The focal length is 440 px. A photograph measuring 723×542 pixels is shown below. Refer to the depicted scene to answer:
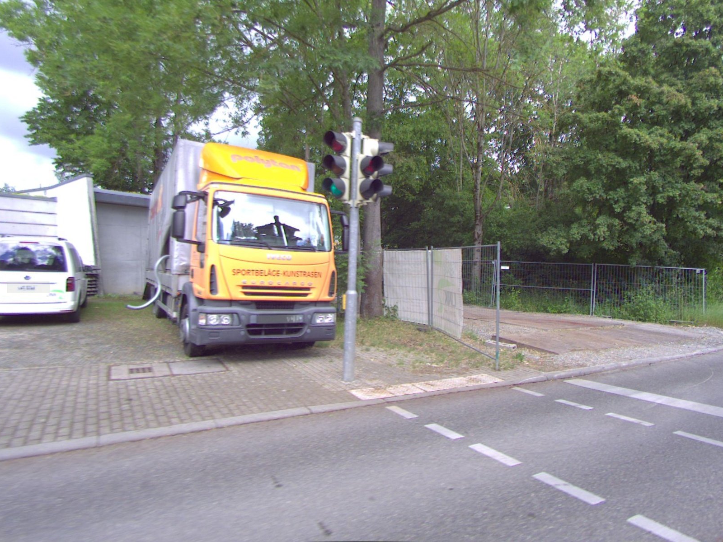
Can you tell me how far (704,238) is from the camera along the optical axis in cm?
1584

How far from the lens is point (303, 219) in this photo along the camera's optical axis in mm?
8287

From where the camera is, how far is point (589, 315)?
14.9 m

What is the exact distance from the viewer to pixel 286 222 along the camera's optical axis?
838cm

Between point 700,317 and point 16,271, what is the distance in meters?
19.3

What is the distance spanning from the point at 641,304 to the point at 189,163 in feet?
49.2

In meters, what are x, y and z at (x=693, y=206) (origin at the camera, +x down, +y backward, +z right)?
(-2.17, -15.56, 11.63)

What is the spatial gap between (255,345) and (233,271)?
195cm

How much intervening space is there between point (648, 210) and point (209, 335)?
16017 millimetres

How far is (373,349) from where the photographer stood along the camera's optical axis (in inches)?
313

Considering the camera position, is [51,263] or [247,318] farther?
[51,263]

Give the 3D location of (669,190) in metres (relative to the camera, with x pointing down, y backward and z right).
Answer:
(-2.38, -13.65, 9.46)

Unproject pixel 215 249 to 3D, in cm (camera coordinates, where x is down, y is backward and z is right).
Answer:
(-29, -635, -207)

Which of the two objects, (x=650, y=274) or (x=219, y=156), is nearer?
(x=219, y=156)

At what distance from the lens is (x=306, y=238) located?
8.32 m

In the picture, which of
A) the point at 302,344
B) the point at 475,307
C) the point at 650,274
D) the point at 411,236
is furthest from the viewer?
the point at 411,236

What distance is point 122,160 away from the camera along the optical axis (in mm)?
25567

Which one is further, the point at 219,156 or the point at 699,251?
the point at 699,251

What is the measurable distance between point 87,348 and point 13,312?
4785 millimetres

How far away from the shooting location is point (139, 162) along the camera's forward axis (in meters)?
25.8

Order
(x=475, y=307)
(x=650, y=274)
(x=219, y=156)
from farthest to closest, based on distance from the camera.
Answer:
(x=650, y=274), (x=475, y=307), (x=219, y=156)

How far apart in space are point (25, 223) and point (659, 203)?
2152 centimetres

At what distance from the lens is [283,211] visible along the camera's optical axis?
8341mm
